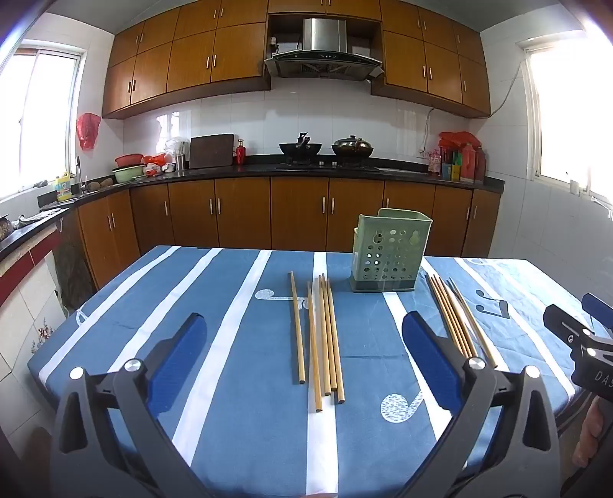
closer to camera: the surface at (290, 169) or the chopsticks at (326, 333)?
the chopsticks at (326, 333)
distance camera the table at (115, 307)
roughly 32.1 cm
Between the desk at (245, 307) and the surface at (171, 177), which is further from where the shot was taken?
the surface at (171, 177)
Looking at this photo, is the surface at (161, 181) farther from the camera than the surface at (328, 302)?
yes
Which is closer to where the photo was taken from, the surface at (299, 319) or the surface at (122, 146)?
the surface at (299, 319)
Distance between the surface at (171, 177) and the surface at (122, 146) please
roughly 120.2 cm
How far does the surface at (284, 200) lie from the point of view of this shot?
roughly 152.4 cm
